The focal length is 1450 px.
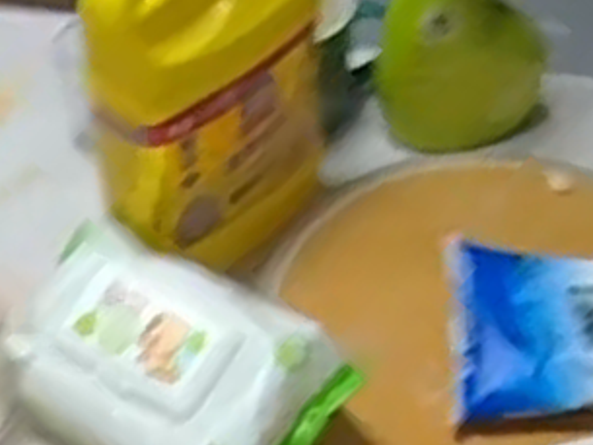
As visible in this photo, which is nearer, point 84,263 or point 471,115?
point 84,263

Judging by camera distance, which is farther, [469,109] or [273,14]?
[469,109]

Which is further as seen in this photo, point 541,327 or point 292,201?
point 292,201

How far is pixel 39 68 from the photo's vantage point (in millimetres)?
979

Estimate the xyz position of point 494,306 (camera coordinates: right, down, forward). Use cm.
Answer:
(10.7, 4.5, 79.5)

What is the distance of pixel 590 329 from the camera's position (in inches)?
30.93

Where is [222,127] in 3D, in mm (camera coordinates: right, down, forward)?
(-40, -51, 772)

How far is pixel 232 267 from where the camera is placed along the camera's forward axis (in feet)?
3.023

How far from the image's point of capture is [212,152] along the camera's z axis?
0.777 m

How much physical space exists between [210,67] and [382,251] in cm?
18.9

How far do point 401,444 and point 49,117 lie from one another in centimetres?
34.7

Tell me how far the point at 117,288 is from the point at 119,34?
0.139 metres

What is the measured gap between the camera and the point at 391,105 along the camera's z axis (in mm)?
947

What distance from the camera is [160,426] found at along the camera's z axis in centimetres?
72.5

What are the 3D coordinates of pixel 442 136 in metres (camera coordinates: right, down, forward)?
(0.094, -0.055, 0.940)

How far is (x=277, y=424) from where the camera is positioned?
716 millimetres

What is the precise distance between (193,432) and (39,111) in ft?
1.088

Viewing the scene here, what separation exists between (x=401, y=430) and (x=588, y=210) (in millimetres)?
208

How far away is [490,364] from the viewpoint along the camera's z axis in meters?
0.778

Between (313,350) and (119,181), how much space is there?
156 millimetres

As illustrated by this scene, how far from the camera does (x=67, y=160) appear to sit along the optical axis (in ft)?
3.127
